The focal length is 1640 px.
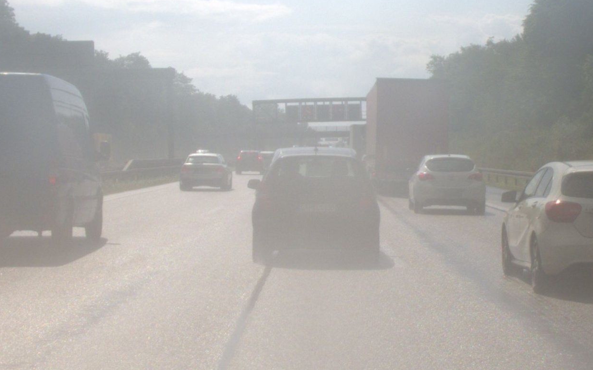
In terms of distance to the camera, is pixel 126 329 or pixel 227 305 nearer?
pixel 126 329

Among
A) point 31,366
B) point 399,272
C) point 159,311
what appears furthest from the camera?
point 399,272

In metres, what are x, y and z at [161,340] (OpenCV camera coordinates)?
(-1.07, 1.23, 13.06)

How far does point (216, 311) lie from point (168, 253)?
29.3 feet

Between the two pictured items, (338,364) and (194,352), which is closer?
(338,364)

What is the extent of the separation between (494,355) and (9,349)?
3666 mm

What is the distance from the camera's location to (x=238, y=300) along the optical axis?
16.6 meters

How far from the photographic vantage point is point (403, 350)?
493 inches

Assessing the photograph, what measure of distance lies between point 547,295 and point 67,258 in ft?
26.8

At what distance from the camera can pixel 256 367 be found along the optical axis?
11222 millimetres

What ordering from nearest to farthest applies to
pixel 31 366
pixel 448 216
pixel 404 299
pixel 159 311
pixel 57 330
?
pixel 31 366 < pixel 57 330 < pixel 159 311 < pixel 404 299 < pixel 448 216

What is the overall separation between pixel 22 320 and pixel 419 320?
11.6ft

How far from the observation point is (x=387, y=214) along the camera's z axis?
70.2 ft

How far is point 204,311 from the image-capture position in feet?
50.5

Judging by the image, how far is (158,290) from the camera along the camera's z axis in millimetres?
17747

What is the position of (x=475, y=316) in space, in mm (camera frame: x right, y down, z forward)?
(1649, 1206, 15104)

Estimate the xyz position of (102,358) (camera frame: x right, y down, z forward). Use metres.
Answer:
(-1.42, 1.26, 12.01)

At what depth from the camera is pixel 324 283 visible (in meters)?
18.7

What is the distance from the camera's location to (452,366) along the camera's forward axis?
11.5 m

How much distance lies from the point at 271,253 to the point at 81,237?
4026 millimetres

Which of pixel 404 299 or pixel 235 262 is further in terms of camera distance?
pixel 235 262

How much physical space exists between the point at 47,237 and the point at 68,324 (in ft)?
32.6

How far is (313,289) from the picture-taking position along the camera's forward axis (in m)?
18.0
